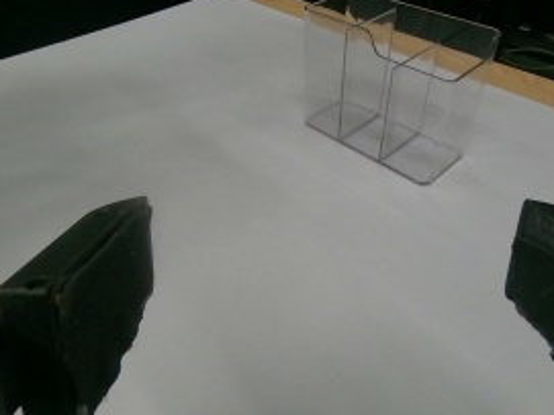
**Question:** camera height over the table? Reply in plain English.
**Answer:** It's 22.0 cm up.

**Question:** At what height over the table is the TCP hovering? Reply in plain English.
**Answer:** The tips are 13.7 cm up.

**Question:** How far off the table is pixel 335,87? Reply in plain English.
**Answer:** Its height is 4.8 cm.

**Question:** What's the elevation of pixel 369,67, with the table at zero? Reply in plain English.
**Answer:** Its height is 7.6 cm.

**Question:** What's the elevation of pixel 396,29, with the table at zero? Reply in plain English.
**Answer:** It's 8.3 cm up.

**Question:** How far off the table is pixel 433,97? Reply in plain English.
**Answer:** It's 7.2 cm up.

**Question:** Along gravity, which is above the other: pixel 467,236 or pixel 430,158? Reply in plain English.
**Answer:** It's pixel 430,158.

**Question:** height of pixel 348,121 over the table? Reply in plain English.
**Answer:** It's 2.5 cm up.

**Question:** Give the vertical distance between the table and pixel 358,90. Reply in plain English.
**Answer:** It's 5.5 cm up.

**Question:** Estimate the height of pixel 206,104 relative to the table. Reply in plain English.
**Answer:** Its height is 0.0 cm.

